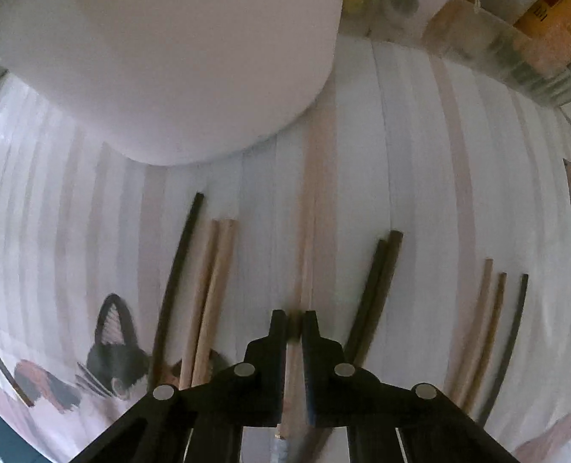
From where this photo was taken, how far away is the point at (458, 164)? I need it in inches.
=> Roughly 5.3 in from the viewpoint.
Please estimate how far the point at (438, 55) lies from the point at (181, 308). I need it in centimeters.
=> About 24.9 cm apart.
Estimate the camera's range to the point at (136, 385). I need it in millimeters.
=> The depth is 127 mm.
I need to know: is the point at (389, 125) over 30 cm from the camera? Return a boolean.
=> False
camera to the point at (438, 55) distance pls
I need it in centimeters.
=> 14.3 cm or so.
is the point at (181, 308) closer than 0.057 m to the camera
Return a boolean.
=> False
